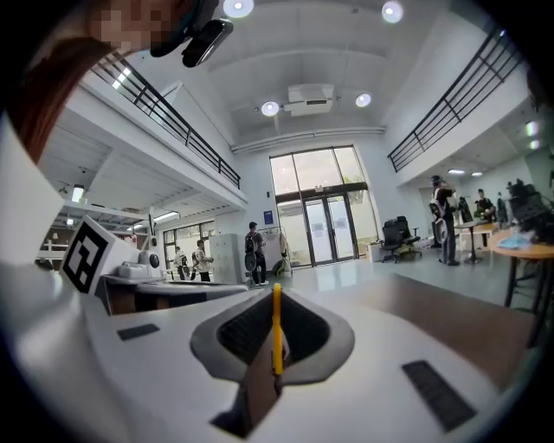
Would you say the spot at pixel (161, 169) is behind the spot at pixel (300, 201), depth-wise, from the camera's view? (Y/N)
N.
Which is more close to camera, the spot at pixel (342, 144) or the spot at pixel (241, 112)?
The spot at pixel (241, 112).
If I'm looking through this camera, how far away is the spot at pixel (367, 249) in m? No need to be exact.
3.3m.
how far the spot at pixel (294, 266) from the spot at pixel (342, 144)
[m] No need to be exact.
4.4m.
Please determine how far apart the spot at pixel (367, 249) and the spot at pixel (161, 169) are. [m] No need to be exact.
4.8m.
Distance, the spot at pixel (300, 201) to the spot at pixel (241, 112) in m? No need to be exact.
3.3m.
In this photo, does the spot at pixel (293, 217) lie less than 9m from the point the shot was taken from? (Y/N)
Y.
